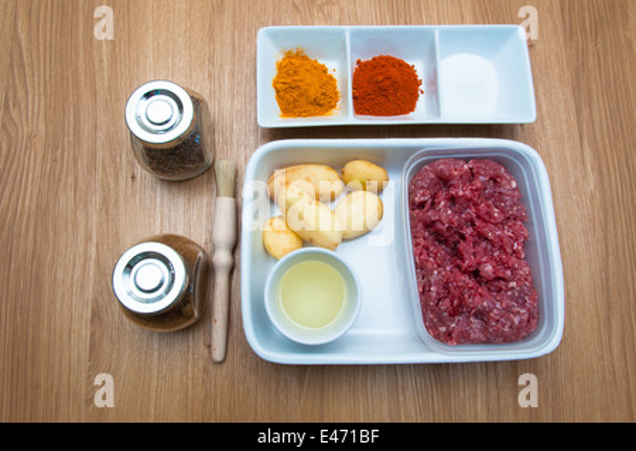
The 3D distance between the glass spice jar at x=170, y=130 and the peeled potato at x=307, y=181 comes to 13.1 cm.
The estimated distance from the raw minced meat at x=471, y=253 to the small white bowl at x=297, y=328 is 17.0 cm.
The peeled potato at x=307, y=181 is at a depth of 50.6 cm.
